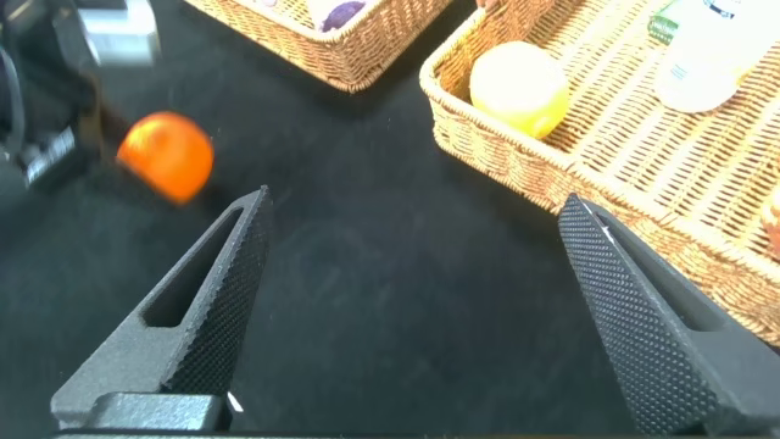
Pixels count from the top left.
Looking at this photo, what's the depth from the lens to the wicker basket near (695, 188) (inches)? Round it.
11

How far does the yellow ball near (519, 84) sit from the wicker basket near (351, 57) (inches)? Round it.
6

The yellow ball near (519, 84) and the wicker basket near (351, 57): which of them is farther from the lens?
wicker basket

